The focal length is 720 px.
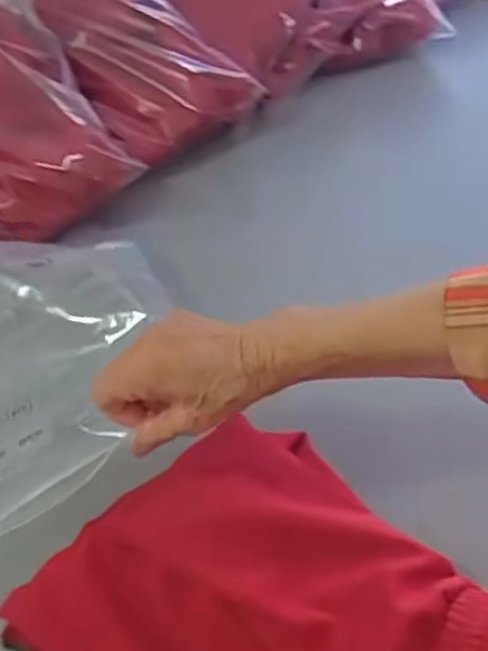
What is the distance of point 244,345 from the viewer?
1.335 feet

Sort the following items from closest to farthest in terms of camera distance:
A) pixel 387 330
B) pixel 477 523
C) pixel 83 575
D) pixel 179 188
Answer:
pixel 387 330 → pixel 83 575 → pixel 477 523 → pixel 179 188

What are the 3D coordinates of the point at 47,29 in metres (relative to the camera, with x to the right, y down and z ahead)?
(-0.197, -0.293, 0.727)

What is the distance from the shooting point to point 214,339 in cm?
41.7

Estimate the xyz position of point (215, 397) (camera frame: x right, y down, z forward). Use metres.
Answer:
(-0.016, 0.042, 0.410)

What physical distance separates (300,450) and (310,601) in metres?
0.123

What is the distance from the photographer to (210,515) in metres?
0.463

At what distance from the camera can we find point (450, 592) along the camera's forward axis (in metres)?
0.436

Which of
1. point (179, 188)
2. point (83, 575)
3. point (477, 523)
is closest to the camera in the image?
point (83, 575)

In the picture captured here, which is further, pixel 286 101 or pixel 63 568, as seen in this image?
pixel 286 101

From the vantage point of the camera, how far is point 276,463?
507mm

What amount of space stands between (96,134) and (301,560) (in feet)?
1.361

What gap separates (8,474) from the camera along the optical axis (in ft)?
1.524

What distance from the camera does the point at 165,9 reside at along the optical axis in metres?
0.769

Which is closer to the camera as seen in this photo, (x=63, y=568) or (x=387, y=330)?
(x=387, y=330)

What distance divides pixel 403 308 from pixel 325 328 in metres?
0.043

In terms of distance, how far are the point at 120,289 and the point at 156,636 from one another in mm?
262

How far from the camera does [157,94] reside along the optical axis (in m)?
0.727

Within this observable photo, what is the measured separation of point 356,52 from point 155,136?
25.8 cm

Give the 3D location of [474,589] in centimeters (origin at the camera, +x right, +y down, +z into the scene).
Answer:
(14.0, 16.2, 44.1)

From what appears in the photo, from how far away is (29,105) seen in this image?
2.223 feet

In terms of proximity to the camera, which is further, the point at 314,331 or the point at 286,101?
the point at 286,101

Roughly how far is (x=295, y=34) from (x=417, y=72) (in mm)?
160
